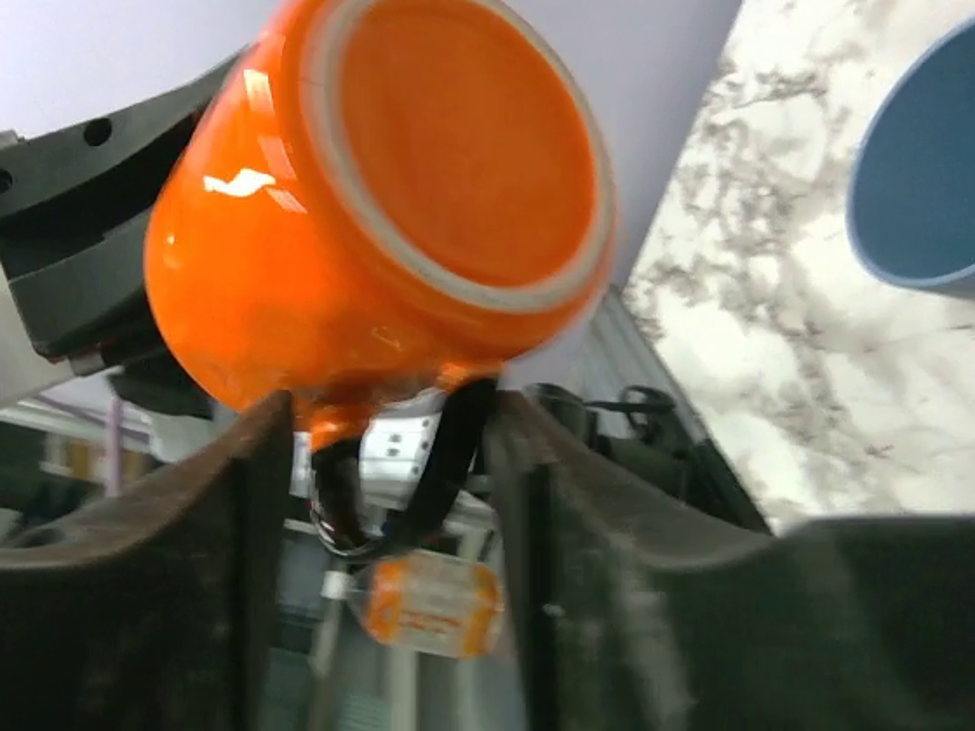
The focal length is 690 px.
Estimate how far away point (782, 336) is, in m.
0.408
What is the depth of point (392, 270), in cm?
11.2
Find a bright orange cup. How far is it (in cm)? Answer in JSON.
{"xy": [383, 216], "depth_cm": 11.4}
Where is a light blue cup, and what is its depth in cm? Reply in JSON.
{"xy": [914, 183], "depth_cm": 21.8}
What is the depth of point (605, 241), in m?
0.131
